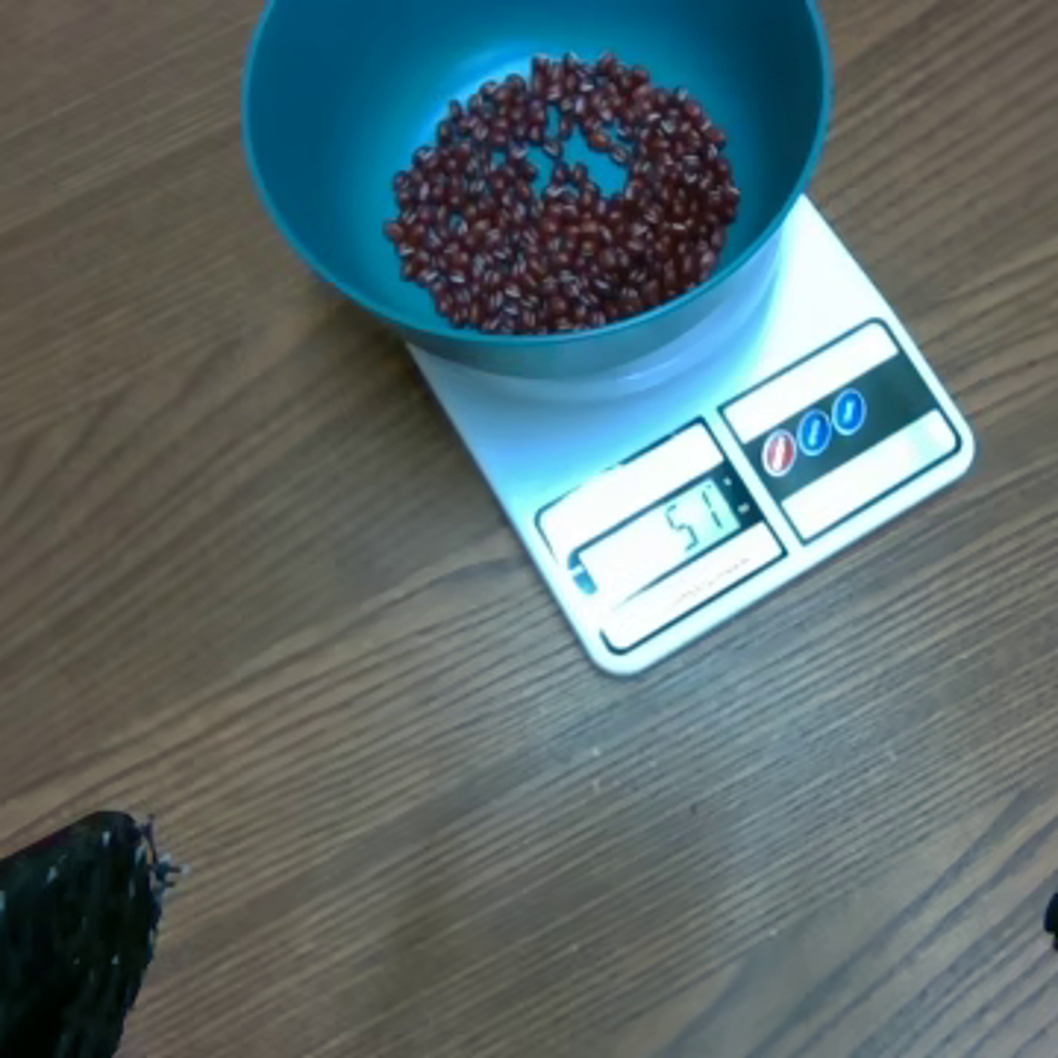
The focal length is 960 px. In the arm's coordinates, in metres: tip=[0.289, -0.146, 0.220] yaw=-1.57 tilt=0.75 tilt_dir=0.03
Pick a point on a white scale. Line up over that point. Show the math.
White scale: pixel (692, 471)
Where the gripper would land: (634, 835)
Error right in the image: about 0.019 m
Error up in the image: about 0.119 m
Image right, in the arm's axes = (cos(yaw), sin(yaw)) = (cos(-1.57), sin(-1.57)) = (0.001, -1.000)
Image up, in the arm's axes = (-sin(yaw), cos(yaw)) = (1.000, 0.001)
Move = error right * image right + error up * image up = 0.019 * (0.001, -1.000) + 0.119 * (1.000, 0.001) = (0.119, -0.019) m
Target = tip + move = (0.289, -0.146) + (0.119, -0.019) = (0.408, -0.165) m
Distance to move = sqrt(0.119^2 + (-0.019)^2) = 0.121 m
Lined up before the move (within 0.02 m)? 0.121 >= 0.02, so no
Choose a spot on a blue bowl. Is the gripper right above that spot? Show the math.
Blue bowl: pixel (360, 72)
Where the gripper would land: (634, 835)
Error right in the image: about -0.091 m
Error up in the image: about 0.239 m
Image right, in the arm's axes = (cos(yaw), sin(yaw)) = (cos(-1.57), sin(-1.57)) = (0.001, -1.000)
Image up, in the arm's axes = (-sin(yaw), cos(yaw)) = (1.000, 0.001)
Move = error right * image right + error up * image up = -0.091 * (0.001, -1.000) + 0.239 * (1.000, 0.001) = (0.239, 0.091) m
Target = tip + move = (0.289, -0.146) + (0.239, 0.091) = (0.528, -0.055) m
Distance to move = sqrt(0.239^2 + 0.091^2) = 0.256 m
Lined up (within 0.02 m)? 0.256 >= 0.02, so no
